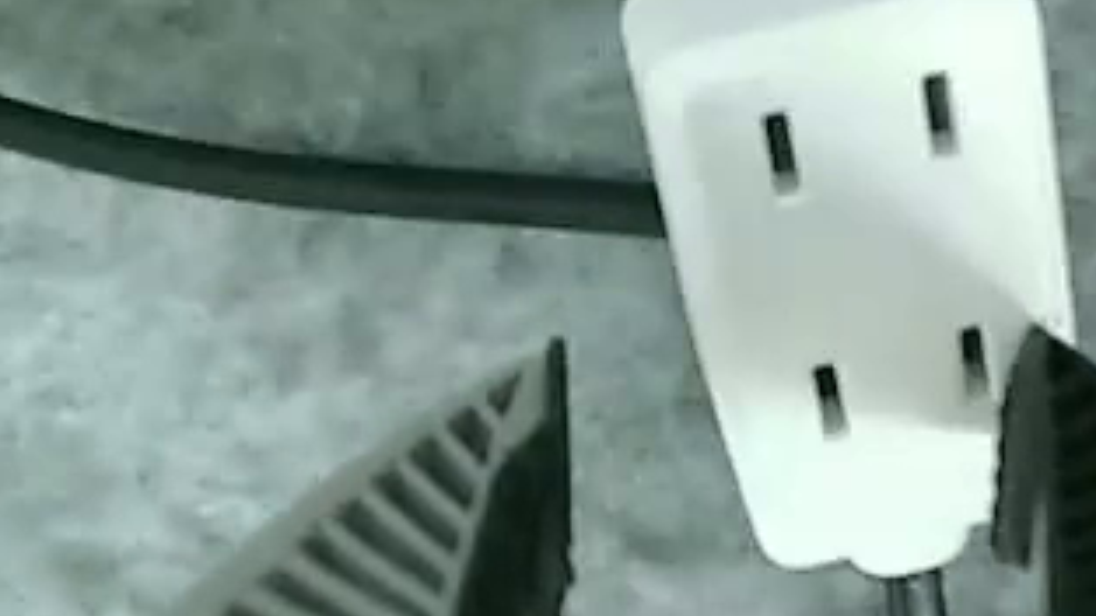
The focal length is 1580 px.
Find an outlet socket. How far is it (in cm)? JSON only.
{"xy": [845, 229], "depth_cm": 11.9}
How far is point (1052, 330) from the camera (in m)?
0.123
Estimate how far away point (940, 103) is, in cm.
11.5
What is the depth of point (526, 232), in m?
0.134
